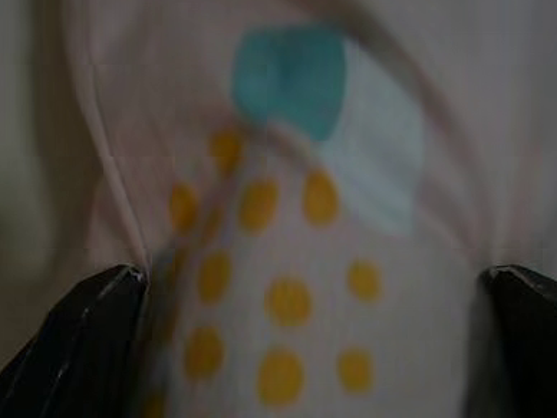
Input: How far away does point (406,348) sit from the point where this was shot? Use centimeters.
Output: Somewhere near 8.9 cm.
Input: Point (524,148) vs point (141,365): is the first one farther from the camera? Return a boolean.
Output: true
Input: Find the depth of point (425,365). Use centimeters.
Output: It's roughly 8.9 cm from the lens.
Input: Depth to point (438,216), please. Use centimeters.
Output: Roughly 10.4 cm.
Input: If I'm looking through this camera, how far away is point (389,387)? Use centimeters.
Output: That's 8.5 cm.
Input: From this vantage point, how far off is point (526,352)? Use centimeters.
Output: Maybe 9.4 cm.
